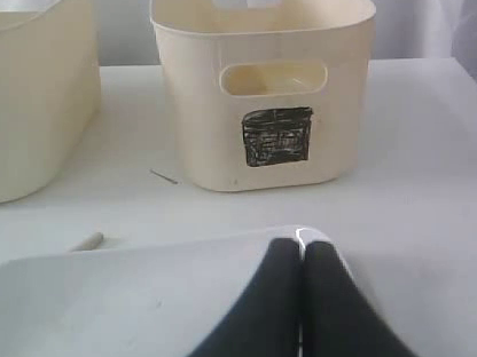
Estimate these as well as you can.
Distance and direction, both horizontal and vertical, from the gripper's aim to the white plate at pixel x=84, y=334? -> Slide 13 cm left and 16 cm down.
how far till the fingertips are even with the white plate at pixel x=84, y=334 -> 17 cm in the pointing direction.
